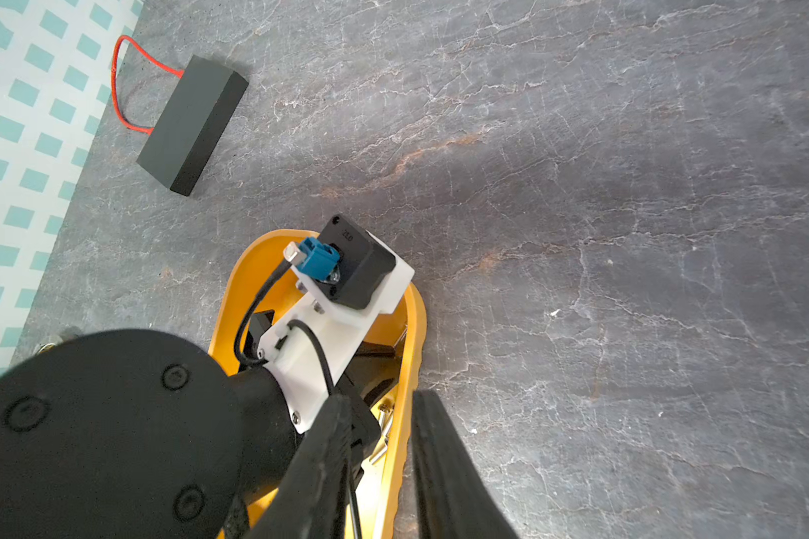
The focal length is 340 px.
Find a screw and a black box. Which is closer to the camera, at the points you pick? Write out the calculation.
Screw: pixel (26, 411), depth ≈ 7.7 cm
Black box: pixel (196, 114), depth ≈ 42.7 cm
Comparison: 7.7 < 42.7
Closer: screw
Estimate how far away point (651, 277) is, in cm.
21.9
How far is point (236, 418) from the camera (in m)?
0.101
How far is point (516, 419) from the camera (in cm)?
22.9
